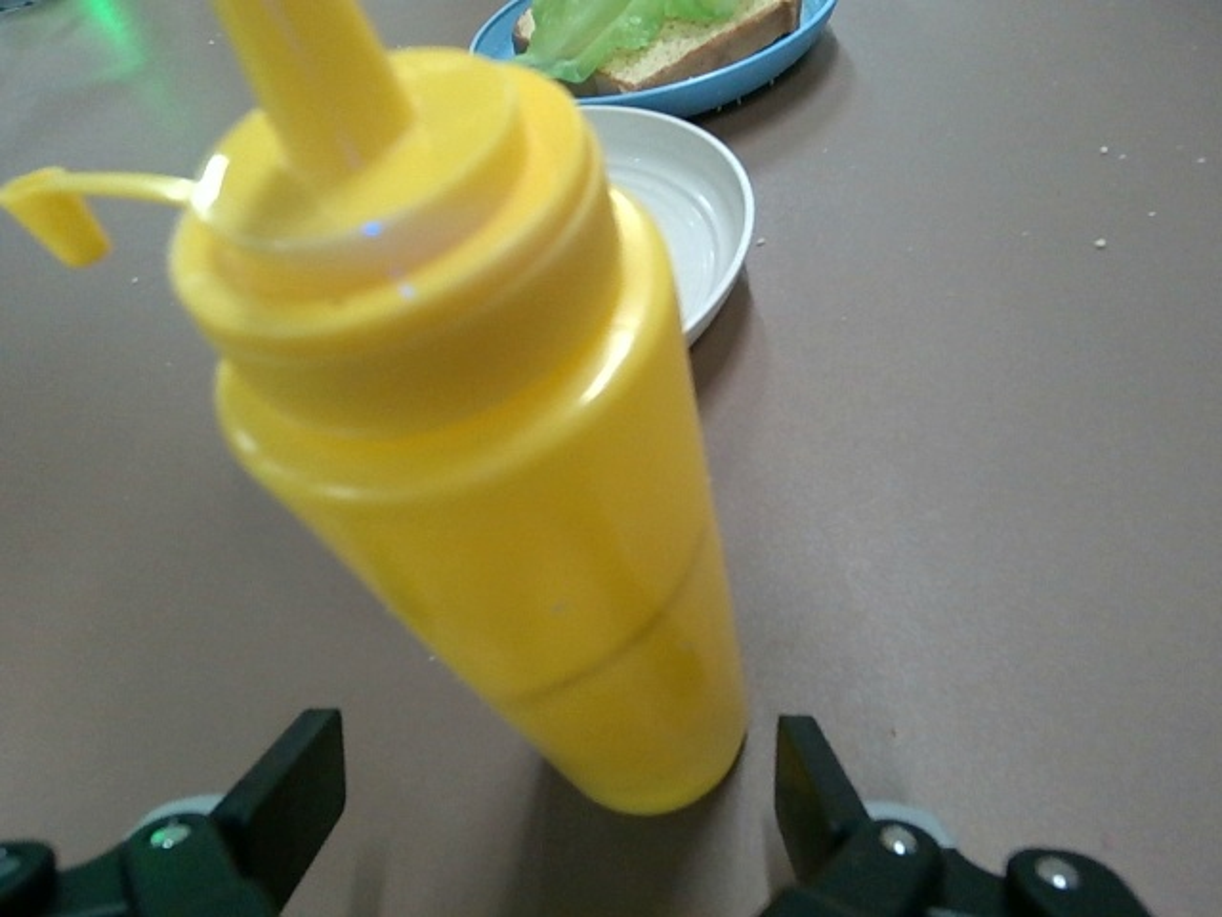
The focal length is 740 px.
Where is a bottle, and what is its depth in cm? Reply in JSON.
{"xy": [476, 419], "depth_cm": 6.0}
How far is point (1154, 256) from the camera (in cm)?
24.0
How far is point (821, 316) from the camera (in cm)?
25.4
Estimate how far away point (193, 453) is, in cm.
27.9
